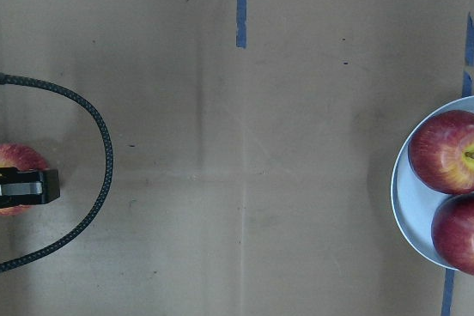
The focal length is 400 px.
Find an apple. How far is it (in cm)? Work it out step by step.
Position in the image: (456, 148)
Edges: (455, 110), (455, 193)
Size in pixels = 193 - 110 = 83 px
Physical size ≈ 7.7 cm
Depth = focal length · physical size / size in pixels = 400 · 7.7 / 83 = 37.1 cm
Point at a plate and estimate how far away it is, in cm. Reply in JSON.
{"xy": [414, 201], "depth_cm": 42.1}
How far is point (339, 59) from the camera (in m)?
0.410
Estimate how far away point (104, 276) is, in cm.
44.5
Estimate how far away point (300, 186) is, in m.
0.428
